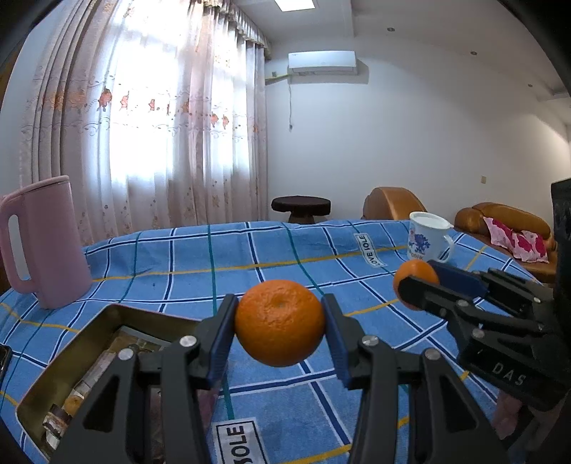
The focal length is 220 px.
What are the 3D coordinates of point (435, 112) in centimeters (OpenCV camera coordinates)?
(188.6, -158.2, 176.1)

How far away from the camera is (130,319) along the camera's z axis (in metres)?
0.201

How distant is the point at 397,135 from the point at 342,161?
0.773 meters

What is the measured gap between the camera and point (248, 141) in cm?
203.8

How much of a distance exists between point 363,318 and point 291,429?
0.171 m

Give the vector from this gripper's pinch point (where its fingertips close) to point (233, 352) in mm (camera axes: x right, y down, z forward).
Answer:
(-48, 79, 77)

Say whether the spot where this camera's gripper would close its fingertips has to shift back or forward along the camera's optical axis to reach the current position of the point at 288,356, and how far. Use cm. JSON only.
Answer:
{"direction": "back", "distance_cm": 4.0}

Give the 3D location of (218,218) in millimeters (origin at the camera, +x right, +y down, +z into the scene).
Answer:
(-503, -213, 1765)

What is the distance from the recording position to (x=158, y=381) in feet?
0.201

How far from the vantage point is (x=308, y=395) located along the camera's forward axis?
0.513 feet

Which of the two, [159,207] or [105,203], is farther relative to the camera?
[159,207]

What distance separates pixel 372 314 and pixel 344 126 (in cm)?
248.4

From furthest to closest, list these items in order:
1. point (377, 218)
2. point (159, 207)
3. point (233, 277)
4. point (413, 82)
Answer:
point (413, 82), point (377, 218), point (159, 207), point (233, 277)

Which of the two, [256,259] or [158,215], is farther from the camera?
[158,215]

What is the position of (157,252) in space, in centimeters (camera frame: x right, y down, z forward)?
(-23.3, 1.7, 37.1)

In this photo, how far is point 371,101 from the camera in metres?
1.966

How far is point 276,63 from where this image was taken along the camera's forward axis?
6.774 ft

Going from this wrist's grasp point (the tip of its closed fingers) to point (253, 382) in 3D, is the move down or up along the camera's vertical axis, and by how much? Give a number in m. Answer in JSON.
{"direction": "down", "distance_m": 0.092}

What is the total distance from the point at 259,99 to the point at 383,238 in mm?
2337

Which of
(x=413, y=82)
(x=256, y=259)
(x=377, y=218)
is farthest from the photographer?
(x=413, y=82)

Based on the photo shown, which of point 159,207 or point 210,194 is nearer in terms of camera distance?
point 159,207

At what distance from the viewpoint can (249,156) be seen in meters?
2.085

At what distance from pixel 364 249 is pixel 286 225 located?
0.174 metres

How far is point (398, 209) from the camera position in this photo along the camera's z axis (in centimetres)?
124.4

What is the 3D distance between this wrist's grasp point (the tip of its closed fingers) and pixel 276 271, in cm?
24.6

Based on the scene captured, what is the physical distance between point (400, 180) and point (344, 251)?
230.9cm

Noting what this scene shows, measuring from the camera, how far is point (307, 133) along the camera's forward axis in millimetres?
2333
